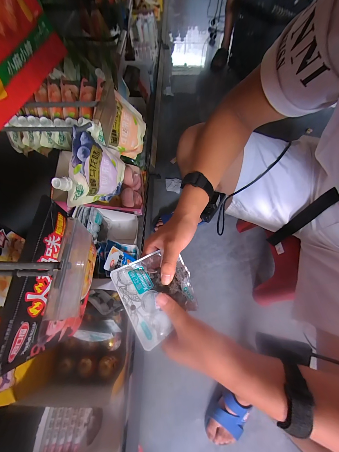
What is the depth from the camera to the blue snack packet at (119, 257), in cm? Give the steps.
Opposite edges: (111, 247), (135, 260)
True size parallel to the image plane ≈ 8.3 cm
Apparent size = √((135 − 111)² + (260 − 247)²) = 27 px
Focal length ≈ 180 px
Depth = focal length × true size ÷ apparent size = 180 × 8.3 ÷ 27 = 55.3 cm
